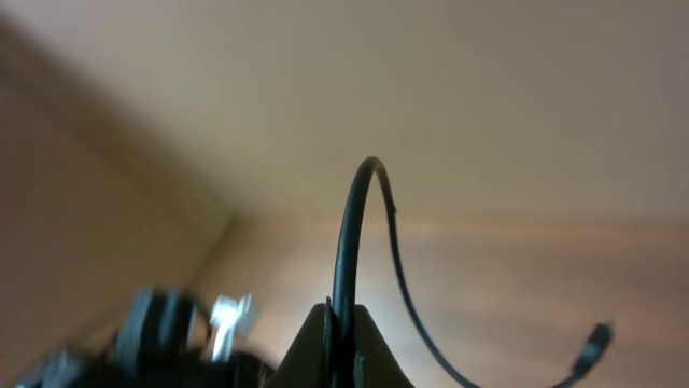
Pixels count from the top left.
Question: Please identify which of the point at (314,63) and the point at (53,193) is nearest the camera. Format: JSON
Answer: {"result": "point at (314,63)"}

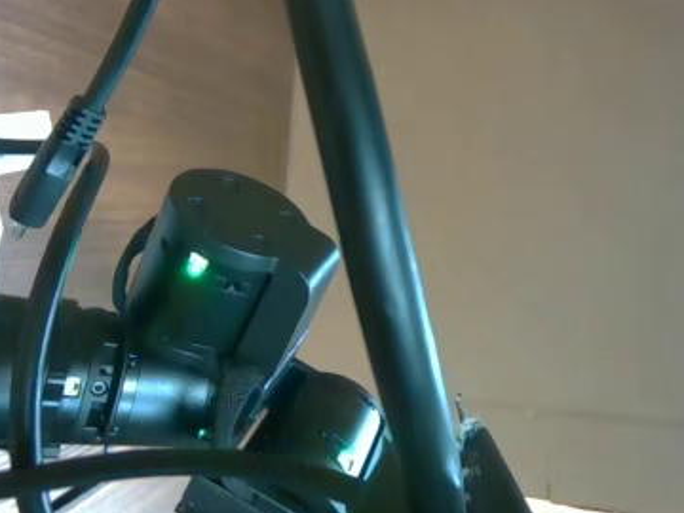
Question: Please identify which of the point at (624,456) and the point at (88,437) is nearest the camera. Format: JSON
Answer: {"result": "point at (88,437)"}

